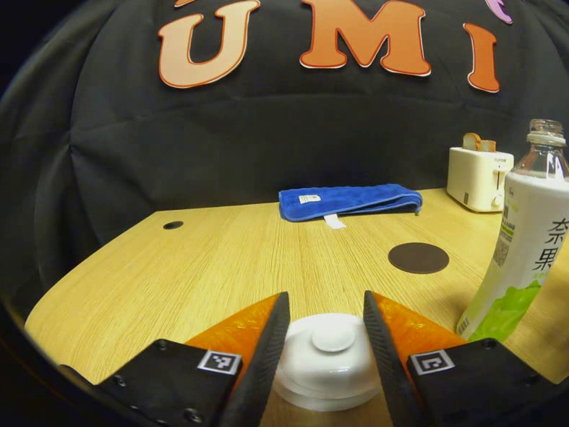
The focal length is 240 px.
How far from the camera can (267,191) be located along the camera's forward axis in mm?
665

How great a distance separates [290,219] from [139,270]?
1.188 ft

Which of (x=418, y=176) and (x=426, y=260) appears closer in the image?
(x=426, y=260)

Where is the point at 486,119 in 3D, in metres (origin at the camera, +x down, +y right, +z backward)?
(-0.327, 0.603, -0.445)

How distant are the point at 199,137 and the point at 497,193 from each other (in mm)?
788

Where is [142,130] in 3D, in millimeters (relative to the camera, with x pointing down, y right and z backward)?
(-260, -431, -548)

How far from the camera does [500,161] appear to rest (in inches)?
13.08

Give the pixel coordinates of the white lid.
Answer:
[329,359]

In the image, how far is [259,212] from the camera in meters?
0.636

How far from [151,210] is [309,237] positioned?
546 millimetres

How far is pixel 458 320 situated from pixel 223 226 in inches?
20.42

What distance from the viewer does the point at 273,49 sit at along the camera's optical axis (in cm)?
46.2

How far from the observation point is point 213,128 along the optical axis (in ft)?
1.877

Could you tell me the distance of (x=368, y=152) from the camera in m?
0.572

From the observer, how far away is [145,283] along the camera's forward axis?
0.313 m

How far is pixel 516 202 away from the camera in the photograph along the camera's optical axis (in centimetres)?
8.9

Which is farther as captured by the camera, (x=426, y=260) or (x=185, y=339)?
(x=426, y=260)

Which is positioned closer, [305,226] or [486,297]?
[486,297]

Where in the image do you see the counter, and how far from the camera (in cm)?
[207, 268], 36.8 cm
